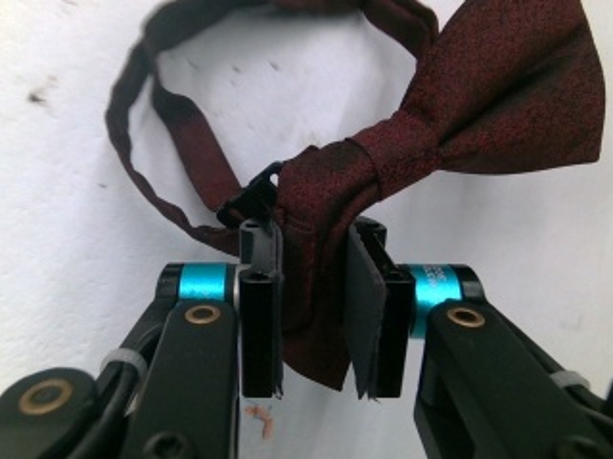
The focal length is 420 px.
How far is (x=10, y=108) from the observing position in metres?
0.144

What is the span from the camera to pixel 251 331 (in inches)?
3.04

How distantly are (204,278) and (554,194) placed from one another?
0.127m

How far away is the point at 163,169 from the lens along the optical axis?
14.3 cm

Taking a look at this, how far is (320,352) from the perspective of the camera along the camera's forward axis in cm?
10.3

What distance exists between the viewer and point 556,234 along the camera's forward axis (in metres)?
0.148

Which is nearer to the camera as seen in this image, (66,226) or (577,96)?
(577,96)

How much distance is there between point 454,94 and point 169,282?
0.073 meters

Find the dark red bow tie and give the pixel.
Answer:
(437, 106)

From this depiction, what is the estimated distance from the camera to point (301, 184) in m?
0.093

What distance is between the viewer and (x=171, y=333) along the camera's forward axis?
0.064 m

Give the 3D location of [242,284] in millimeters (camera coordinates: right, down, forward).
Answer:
(-12, 10, 76)

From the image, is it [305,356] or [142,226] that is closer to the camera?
[305,356]

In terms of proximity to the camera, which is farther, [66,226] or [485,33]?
[66,226]

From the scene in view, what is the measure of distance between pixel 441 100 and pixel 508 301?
0.079m

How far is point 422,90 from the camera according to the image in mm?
98

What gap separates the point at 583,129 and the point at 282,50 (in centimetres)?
10.2

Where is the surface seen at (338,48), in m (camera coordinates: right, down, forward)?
(0.011, -0.067, 0.156)
